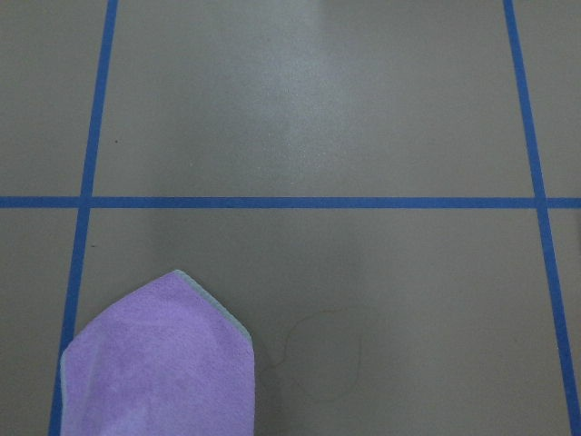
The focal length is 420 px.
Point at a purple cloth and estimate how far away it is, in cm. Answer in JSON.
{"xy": [162, 365], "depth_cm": 28.0}
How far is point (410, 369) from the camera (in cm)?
33.6
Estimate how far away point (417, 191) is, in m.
0.374
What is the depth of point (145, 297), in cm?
32.2
